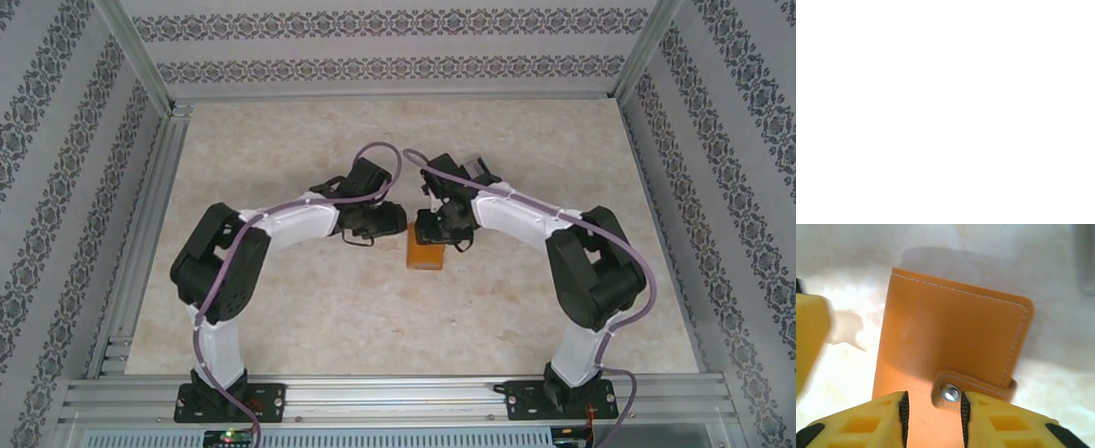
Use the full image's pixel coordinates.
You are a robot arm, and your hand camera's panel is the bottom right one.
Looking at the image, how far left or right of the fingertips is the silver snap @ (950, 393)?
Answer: Right by 0.7 centimetres
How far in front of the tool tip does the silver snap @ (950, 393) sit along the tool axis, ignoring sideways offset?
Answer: 0.7 centimetres
